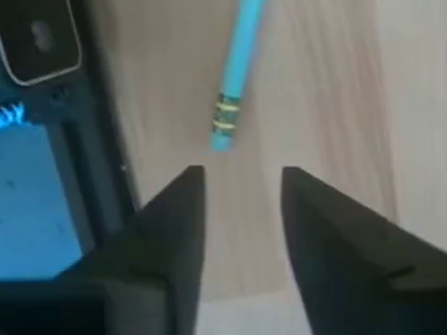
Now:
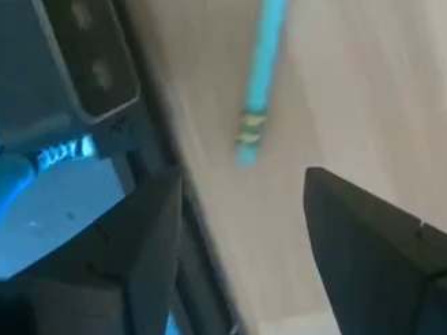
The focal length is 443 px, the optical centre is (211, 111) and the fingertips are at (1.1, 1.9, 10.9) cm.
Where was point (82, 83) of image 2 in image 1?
[12, 43]
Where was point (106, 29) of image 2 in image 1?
out of view
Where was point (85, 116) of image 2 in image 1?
[13, 78]
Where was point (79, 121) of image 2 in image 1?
[10, 83]
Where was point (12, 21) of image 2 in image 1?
out of view
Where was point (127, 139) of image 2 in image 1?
[65, 108]
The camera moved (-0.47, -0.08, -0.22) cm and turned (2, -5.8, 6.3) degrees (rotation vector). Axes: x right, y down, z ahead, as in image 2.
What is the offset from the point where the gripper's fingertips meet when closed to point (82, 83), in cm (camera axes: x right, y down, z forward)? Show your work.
Same point in image 1: (12, 43)
Lens distortion: small
Corrected for the turn = (12, 43) rotated by (-2, 5.8, -6.3) degrees = (59, 80)
Parallax in x = 59 - 82 = -23 px
Pixels from centre = 59 - 211 = -152 px
Depth = (focal length * move right - pixels from centre * move ahead) / parallax = (443 * (-0.47) - (-152) * (-0.22)) / (-23) = (-208.21 - 33.44) / (-23) = -241.65 / (-23) = 10.5 cm
Right of the camera = (x - centre x) * depth / focal length = (82 - 211) * 10.5 / 443 = -3.1 cm
Down from the camera = (y - centre y) * depth / focal length = (83 - 111) * 10.5 / 443 = -0.7 cm
From the fingertips = (right, down, depth) - fingertips = (-3.1, -0.7, 10.5) - (1.1, 1.9, 10.9) = (-4.2, -2.6, -0.4) cm
Would closing now pinch that exact spot? no
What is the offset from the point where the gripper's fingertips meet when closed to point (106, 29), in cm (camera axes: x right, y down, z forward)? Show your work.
Same point in image 1: out of view, so can't triangulate
Depth by eye ≈ 13.5 cm
Right of the camera = (x - centre x) * depth / focal length = (106 - 211) * 13.5 / 443 = -3.2 cm
Down from the camera = (y - centre y) * depth / focal length = (29 - 111) * 13.5 / 443 = -2.5 cm
From the fingertips = (right, down, depth) - fingertips = (-3.2, -2.5, 13.5) - (1.1, 1.9, 10.9) = (-4.3, -4.4, 2.6) cm
Would closing now pinch that exact spot? no
